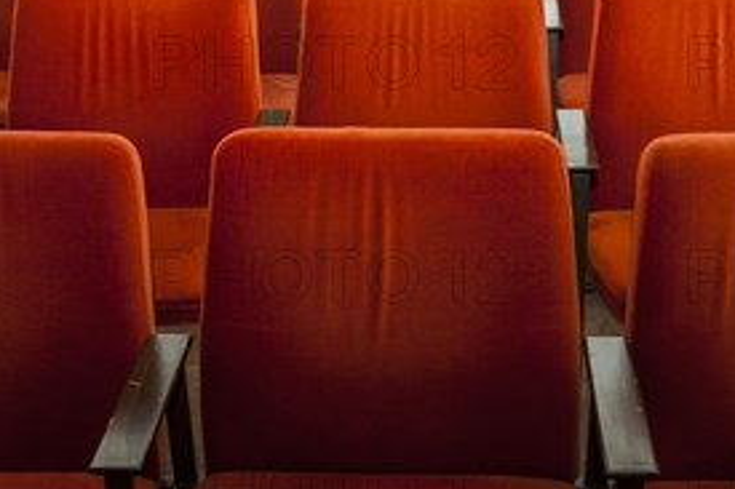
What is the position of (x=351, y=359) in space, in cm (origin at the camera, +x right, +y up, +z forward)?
(-2, -14, 165)

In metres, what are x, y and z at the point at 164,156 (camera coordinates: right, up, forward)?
(-0.36, 0.16, 2.48)

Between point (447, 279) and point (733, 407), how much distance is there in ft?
1.26

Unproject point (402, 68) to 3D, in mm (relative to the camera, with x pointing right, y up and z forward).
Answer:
(61, 303, 2374)

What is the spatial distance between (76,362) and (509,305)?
536 mm

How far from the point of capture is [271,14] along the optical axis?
3121 millimetres

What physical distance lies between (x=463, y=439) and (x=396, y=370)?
0.13 m

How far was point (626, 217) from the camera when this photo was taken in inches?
95.1

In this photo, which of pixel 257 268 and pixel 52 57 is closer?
pixel 257 268

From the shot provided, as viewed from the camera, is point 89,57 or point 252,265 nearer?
point 252,265

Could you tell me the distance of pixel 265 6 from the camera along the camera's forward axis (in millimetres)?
3119

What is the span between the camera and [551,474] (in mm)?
1674

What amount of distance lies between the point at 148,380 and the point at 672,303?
0.63m

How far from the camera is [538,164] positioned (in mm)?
1614

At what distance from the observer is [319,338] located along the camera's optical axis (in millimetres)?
1645

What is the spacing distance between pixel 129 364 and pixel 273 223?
9.9 inches

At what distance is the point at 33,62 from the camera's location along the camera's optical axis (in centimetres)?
247

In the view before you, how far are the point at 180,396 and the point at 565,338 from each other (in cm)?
47

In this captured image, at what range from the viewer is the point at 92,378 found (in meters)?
1.68

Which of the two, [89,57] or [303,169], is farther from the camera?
[89,57]

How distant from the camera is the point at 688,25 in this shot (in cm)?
236
